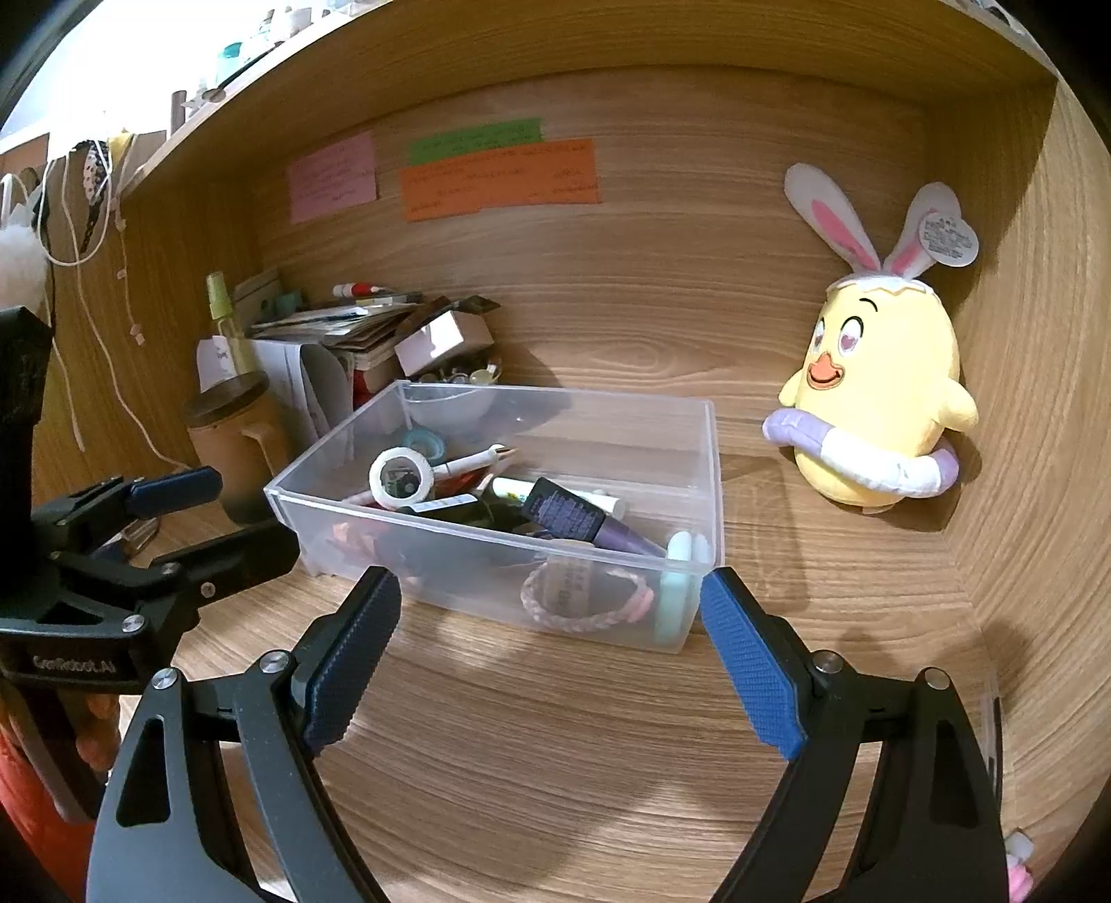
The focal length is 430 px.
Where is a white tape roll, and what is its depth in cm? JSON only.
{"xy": [403, 459], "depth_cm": 25.5}
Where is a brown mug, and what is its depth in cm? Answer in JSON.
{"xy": [233, 421], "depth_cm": 27.2}
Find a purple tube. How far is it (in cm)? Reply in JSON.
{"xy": [557, 509], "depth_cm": 23.9}
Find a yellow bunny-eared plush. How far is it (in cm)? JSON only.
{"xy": [881, 368], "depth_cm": 20.9}
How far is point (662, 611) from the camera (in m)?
0.186
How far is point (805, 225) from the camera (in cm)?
28.5
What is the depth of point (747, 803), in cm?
12.8
